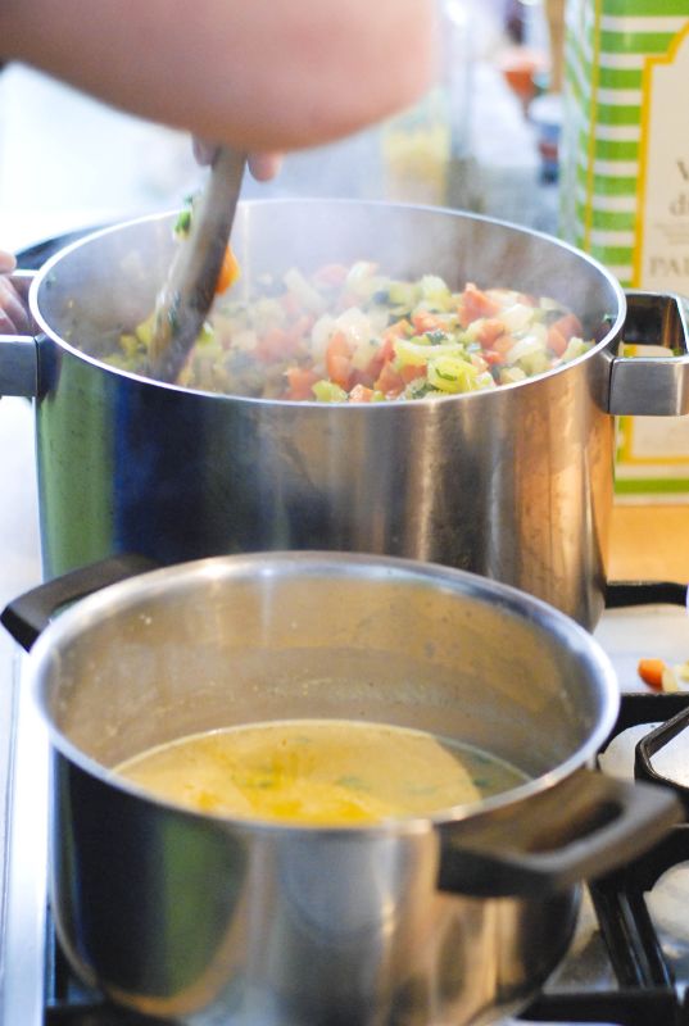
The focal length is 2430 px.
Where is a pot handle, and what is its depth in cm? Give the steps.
Position in the image: (556, 836)
Edge pixels: (440, 872), (679, 803)
Apparent size = √((679 - 440)² + (872 - 803)²) = 249 px
Real size ≈ 7.8 cm
Depth = focal length × real size / apparent size = 2430 × 7.8 / 249 = 76.1 cm
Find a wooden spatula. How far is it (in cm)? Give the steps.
Position in the image: (195, 267)
Edge pixels: (159, 380), (234, 151)
Apparent size = √((234 - 159)² + (380 - 151)²) = 241 px
Real size ≈ 10.1 cm
Depth = focal length × real size / apparent size = 2430 × 10.1 / 241 = 101.8 cm
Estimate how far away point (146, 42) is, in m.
0.737
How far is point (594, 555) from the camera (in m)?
1.029
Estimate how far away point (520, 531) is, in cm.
98.4
